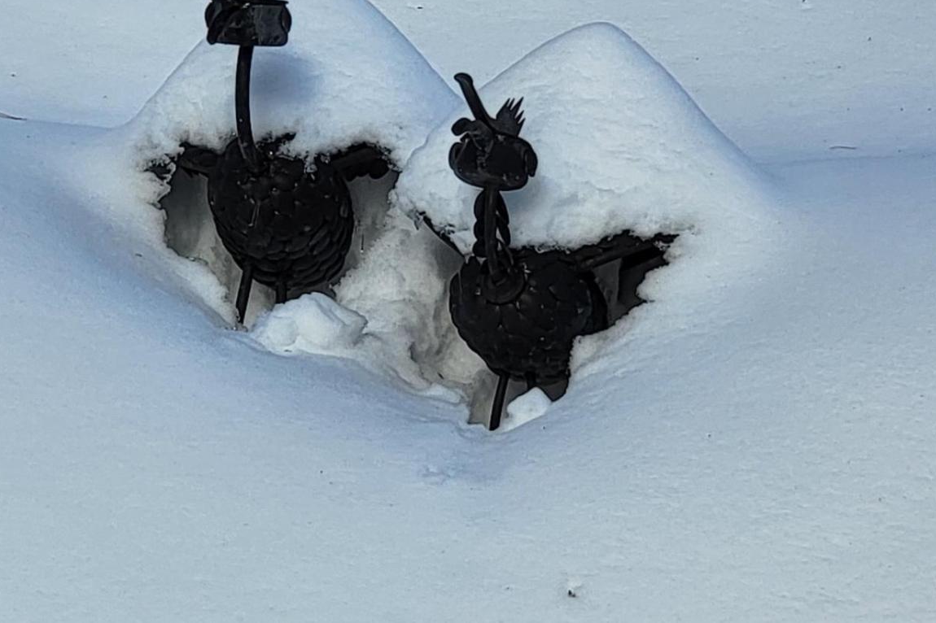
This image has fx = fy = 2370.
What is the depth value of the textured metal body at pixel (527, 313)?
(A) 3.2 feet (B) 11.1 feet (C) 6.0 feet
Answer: B
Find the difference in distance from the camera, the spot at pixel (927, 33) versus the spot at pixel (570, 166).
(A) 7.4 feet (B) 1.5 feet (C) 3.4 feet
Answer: C
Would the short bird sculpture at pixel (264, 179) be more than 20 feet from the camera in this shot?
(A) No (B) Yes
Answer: A
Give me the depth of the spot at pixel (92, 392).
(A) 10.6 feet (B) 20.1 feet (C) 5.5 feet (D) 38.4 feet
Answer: A
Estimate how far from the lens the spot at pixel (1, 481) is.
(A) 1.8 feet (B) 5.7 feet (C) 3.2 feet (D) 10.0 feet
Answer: D
